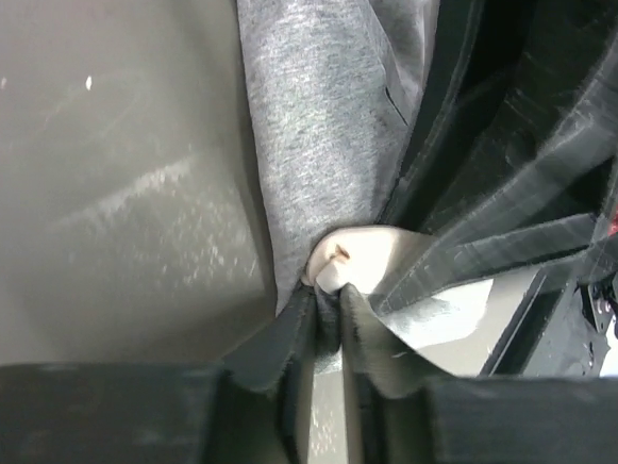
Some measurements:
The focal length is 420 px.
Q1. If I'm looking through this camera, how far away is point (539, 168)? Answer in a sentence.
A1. The picture puts point (539, 168) at a depth of 10.3 centimetres.

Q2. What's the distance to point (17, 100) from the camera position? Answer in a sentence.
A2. In camera coordinates, point (17, 100) has a depth of 10.0 centimetres.

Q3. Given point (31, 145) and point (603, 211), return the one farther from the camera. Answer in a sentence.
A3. When point (31, 145) and point (603, 211) are compared by camera distance, the farther is point (603, 211).

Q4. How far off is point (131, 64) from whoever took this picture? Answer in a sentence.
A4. The camera sees point (131, 64) at a depth of 11.7 centimetres.

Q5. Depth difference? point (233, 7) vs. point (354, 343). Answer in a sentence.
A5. Relative to point (354, 343), point (233, 7) is further back by 4.5 centimetres.

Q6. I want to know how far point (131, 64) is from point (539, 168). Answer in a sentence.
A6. The estimated distance from point (539, 168) to point (131, 64) is 11.3 centimetres.

